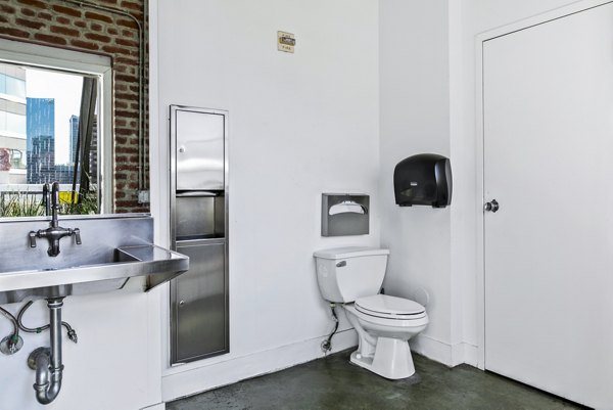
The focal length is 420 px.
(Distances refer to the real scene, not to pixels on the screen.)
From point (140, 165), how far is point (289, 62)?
49.3 inches

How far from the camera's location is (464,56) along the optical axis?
9.58ft

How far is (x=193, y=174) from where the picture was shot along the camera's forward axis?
95.7 inches

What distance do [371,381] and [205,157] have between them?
5.61 feet

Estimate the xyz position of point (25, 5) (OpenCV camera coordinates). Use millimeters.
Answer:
(-1234, -873, 1844)

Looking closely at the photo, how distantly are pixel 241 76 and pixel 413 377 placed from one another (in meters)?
2.18

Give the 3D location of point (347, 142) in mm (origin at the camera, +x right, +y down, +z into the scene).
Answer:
(313, -471, 3178)

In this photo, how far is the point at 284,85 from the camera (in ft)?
9.29

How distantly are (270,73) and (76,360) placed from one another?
196 cm

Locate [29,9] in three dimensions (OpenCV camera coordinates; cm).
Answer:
(-122, -86, 185)

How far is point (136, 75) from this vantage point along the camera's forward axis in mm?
2156

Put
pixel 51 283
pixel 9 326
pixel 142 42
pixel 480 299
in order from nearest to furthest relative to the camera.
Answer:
pixel 51 283 → pixel 9 326 → pixel 142 42 → pixel 480 299

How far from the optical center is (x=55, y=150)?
6.35ft

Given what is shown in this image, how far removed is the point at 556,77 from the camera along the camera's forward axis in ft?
8.02

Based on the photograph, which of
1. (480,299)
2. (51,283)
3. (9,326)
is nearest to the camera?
(51,283)

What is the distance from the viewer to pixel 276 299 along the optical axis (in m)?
2.81

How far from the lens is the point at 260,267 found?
273 centimetres

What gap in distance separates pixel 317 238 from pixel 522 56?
1.76 m

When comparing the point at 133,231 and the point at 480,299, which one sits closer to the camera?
the point at 133,231

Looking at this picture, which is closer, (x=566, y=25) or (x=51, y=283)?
(x=51, y=283)

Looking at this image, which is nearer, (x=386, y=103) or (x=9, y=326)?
(x=9, y=326)

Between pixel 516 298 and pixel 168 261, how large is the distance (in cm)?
213

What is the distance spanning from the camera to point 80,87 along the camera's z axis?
6.57ft
